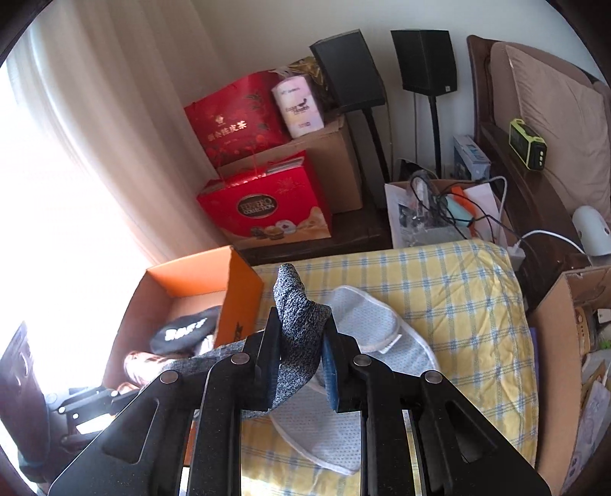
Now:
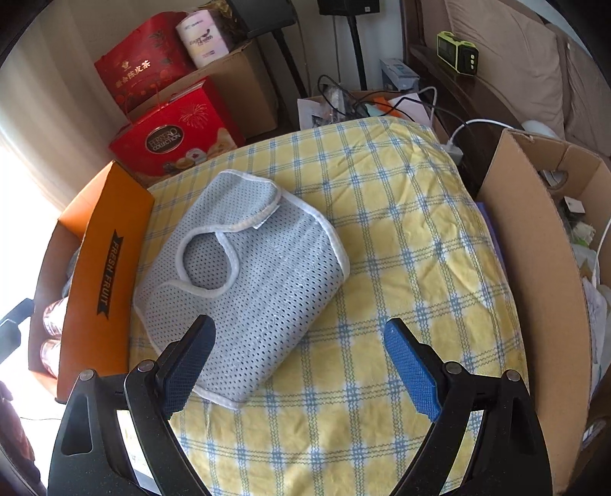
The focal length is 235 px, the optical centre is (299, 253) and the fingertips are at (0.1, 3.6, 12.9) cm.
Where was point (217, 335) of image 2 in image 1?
[340, 426]
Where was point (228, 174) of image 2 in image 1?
[352, 292]
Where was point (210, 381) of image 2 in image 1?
[333, 456]
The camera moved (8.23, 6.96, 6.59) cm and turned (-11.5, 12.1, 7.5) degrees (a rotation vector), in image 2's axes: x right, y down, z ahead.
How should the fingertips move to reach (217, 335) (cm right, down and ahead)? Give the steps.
In image 1: (340, 426)
Lens distortion: too large to triangulate
Depth ≈ 16.6 cm
Right of the camera ≈ -6.4 cm
Down from the camera ≈ 6.4 cm
From the fingertips = (right, down, depth) - fingertips = (-6.4, 6.4, 16.6) - (0.1, 3.6, 12.9) = (-6.5, 2.8, 3.7) cm
Between the fingers? no
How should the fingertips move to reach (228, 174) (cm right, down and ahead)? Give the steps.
In image 1: (352, 292)
Lens distortion: too large to triangulate
Depth ≈ 23.1 cm
Right of the camera ≈ -7.5 cm
Down from the camera ≈ -8.3 cm
From the fingertips = (right, down, depth) - fingertips = (-7.5, -8.3, 23.1) - (0.1, 3.6, 12.9) = (-7.6, -11.9, 10.2) cm
Between the fingers? no
